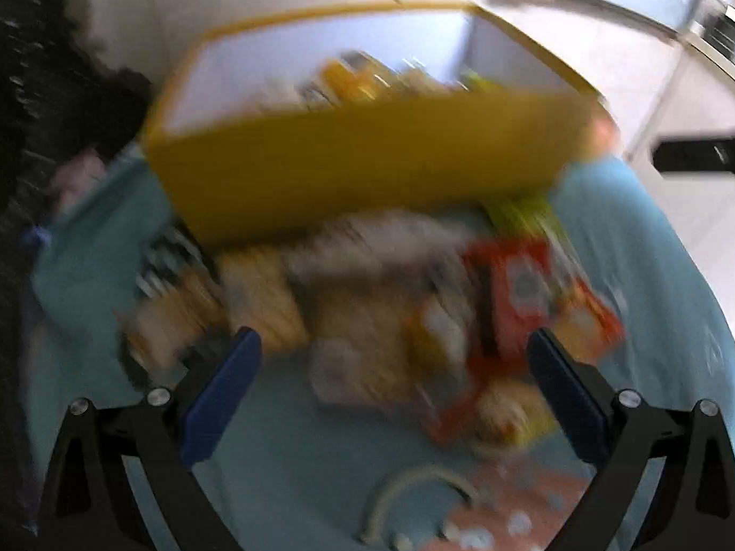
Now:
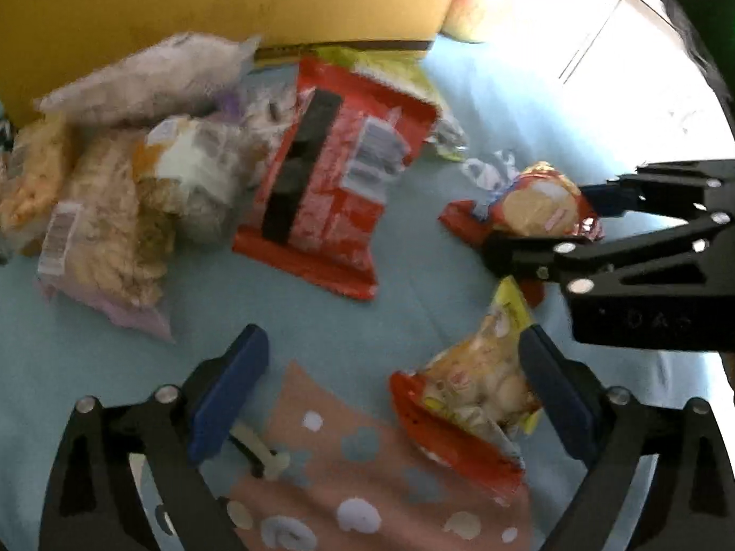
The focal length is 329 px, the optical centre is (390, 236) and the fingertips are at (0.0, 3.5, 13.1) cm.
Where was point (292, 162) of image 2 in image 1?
[489, 310]
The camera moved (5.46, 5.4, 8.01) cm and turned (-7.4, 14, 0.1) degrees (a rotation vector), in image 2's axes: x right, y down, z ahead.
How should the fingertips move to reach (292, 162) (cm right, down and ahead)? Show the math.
In image 1: (489, 310)
Lens distortion: too large to triangulate
Depth by eye ≈ 11.2 cm
Right of the camera ≈ -3.5 cm
Down from the camera ≈ -2.6 cm
From the fingertips = (right, down, depth) − fingertips = (-3.5, -2.6, 11.2) − (0.0, 3.5, 13.1) = (-3.5, -6.1, -1.9) cm
Is that point where the fingertips would close? no
